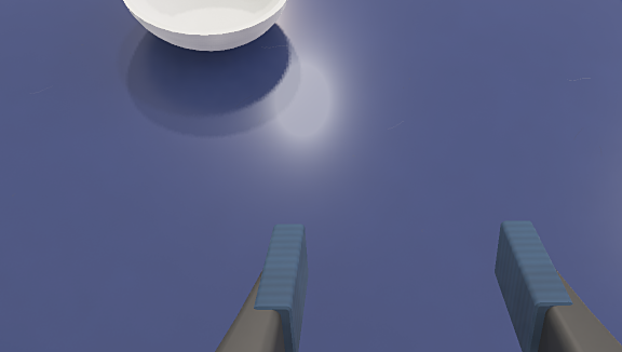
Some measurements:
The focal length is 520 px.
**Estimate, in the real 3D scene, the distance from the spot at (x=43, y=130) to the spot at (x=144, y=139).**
4.6 centimeters

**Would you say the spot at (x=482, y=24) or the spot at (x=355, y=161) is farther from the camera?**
The spot at (x=482, y=24)

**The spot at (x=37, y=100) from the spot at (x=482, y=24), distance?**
24.7 centimeters

